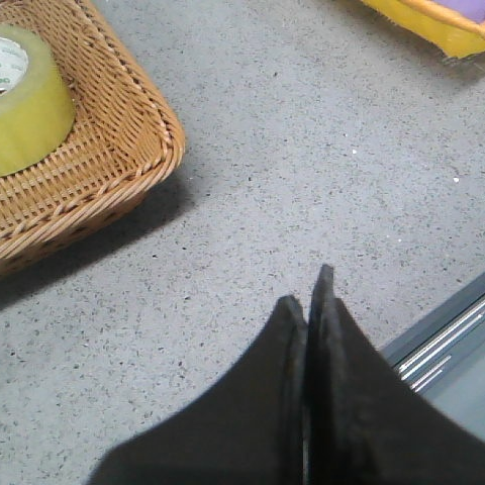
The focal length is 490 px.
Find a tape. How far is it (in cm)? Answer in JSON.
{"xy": [22, 95], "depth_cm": 32.7}
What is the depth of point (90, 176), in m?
0.356
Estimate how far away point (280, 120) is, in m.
0.406
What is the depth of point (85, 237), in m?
0.342
